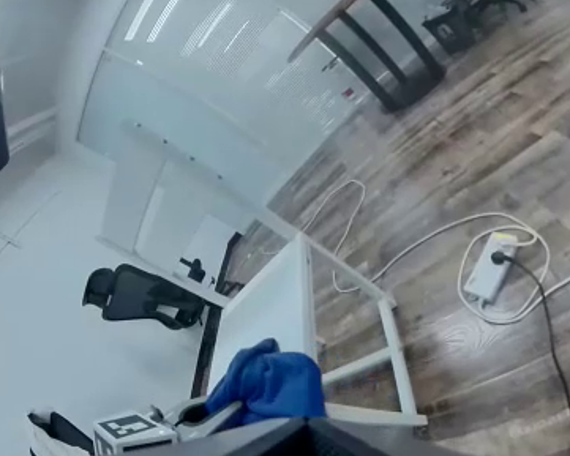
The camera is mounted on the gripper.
Pick the nearer of the point at (182, 123) and the point at (168, 273).
The point at (168, 273)
Find the depth of the point at (116, 291). (Unit: millimetres)
1424 mm
Can you tell how far the point at (453, 426) is from the camera? (Unit: millimetres)
342 mm
What's the depth of the point at (258, 123) in this frame? (Unit: millimetres)
2487 mm
Which of the two, the point at (225, 422) or the point at (389, 395), is further from the camera?
The point at (389, 395)
Roughly how far is the point at (258, 123) from the point at (116, 291) in the actual scene? (Unit: millimetres)
1975 mm
